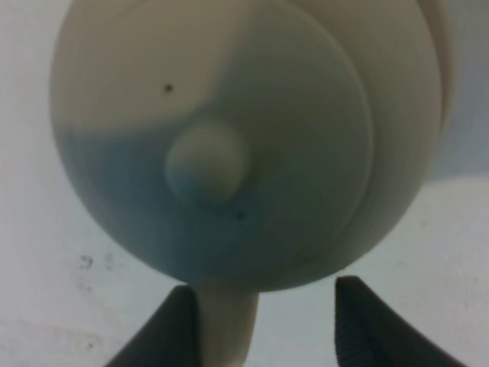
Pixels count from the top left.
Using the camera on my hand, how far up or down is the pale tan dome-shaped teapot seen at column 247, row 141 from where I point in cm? I'd say 4.9 cm up.
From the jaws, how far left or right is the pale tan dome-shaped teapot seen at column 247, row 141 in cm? Looks like 0.3 cm left.
